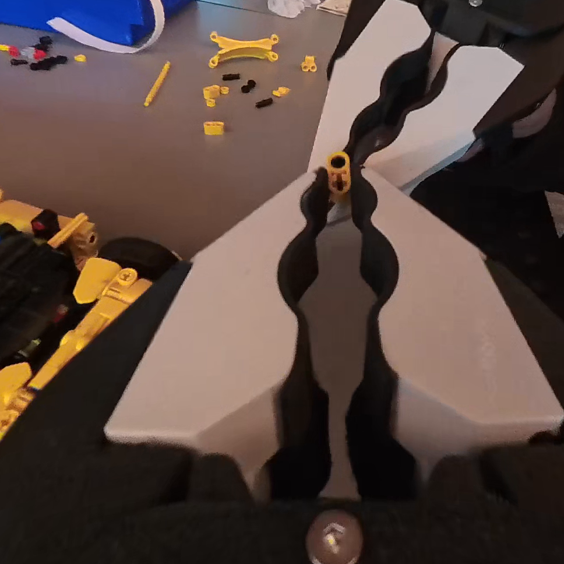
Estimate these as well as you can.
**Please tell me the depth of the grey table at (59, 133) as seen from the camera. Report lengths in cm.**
In this image, the depth of the grey table at (59, 133) is roughly 36.0 cm.

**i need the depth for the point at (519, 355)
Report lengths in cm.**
Along the camera's viewing axis, the point at (519, 355) is 7.3 cm out.

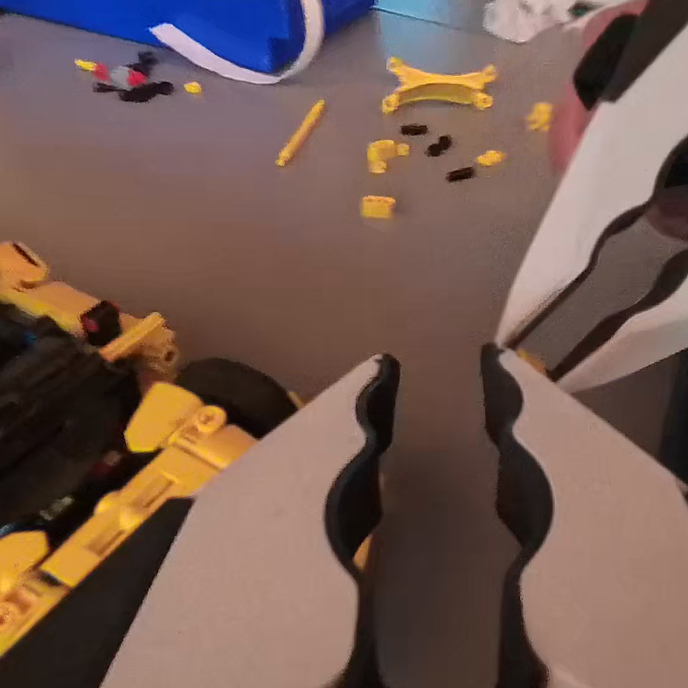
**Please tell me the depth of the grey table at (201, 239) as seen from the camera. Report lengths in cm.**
In this image, the depth of the grey table at (201, 239) is roughly 34.3 cm.

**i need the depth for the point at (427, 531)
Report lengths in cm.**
Along the camera's viewing axis, the point at (427, 531) is 21.3 cm out.

